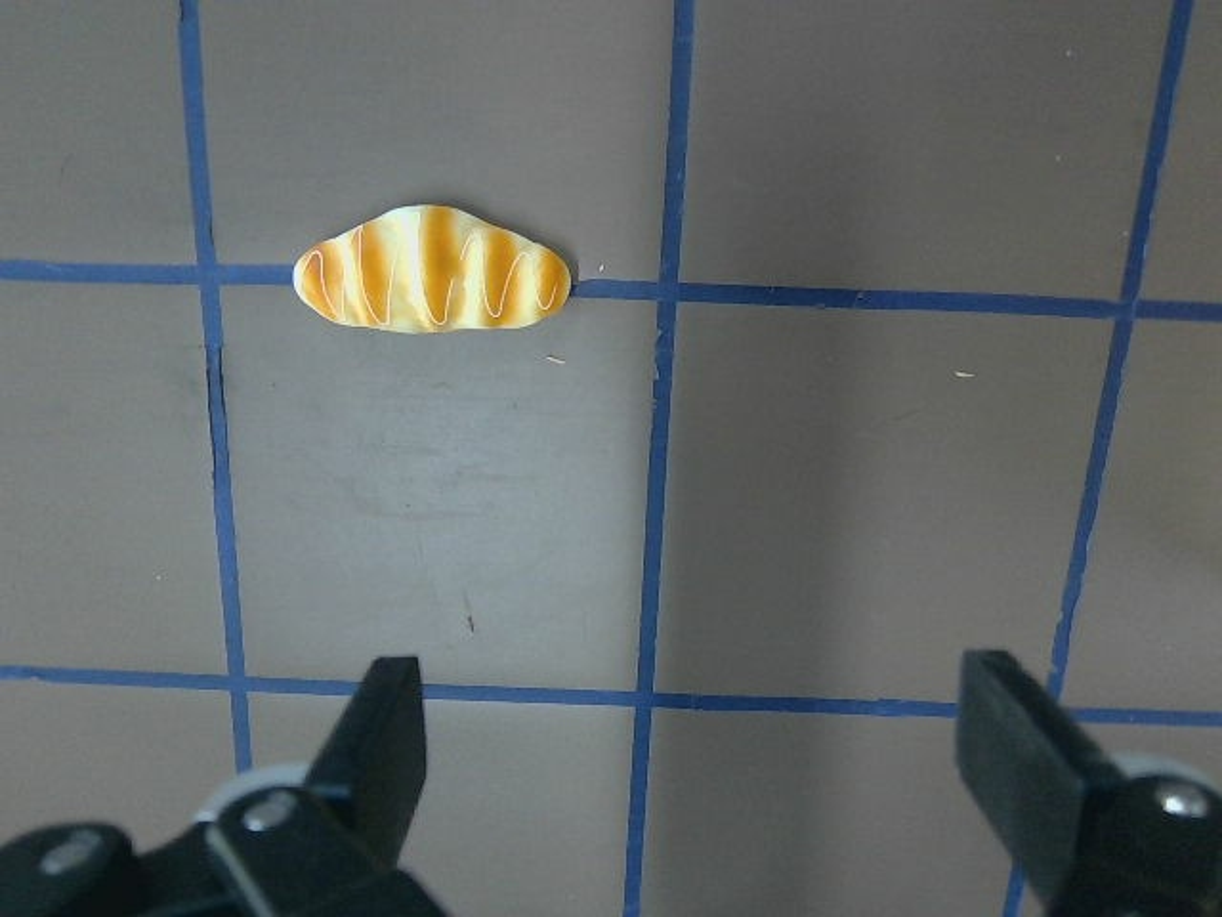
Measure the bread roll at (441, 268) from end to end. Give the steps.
Real size ≈ 13.3 cm
Edges: (294, 268), (568, 268)
Size in the image = 568 - 294 = 274 px
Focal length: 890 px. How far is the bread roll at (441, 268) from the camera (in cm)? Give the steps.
Depth = focal length * real size / size in the image = 890 * 13.3 / 274 = 43.2 cm
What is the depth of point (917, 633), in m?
0.51
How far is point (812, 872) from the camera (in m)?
0.56
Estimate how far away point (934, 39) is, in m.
0.43
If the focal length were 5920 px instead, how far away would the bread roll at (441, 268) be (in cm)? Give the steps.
Depth = focal length * real size / size in the image = 5920 * 13.3 / 274 = 287.4 cm
